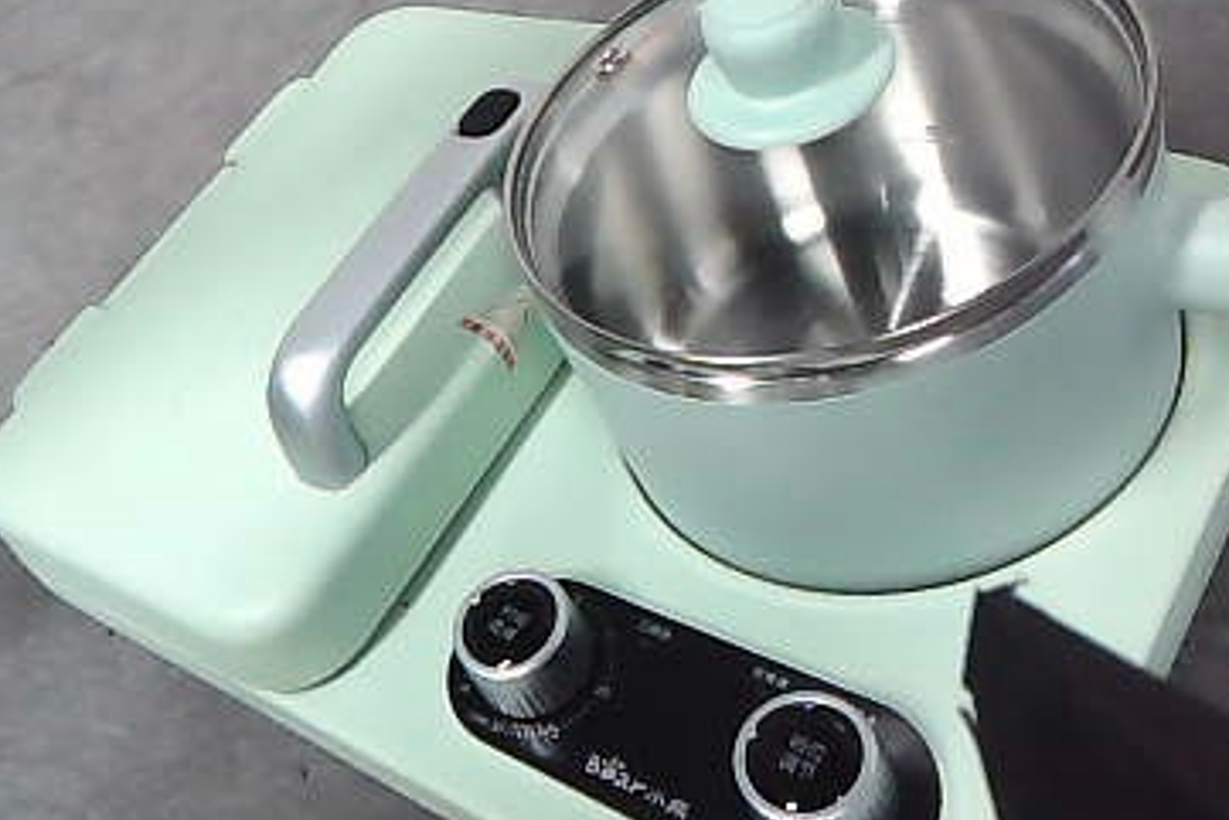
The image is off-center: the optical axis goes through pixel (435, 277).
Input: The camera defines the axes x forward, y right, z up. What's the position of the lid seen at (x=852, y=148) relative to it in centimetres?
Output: (35.4, 9.6, 3.0)
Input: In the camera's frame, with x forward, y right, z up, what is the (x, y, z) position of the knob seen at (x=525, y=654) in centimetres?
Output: (39.3, 2.3, -9.7)
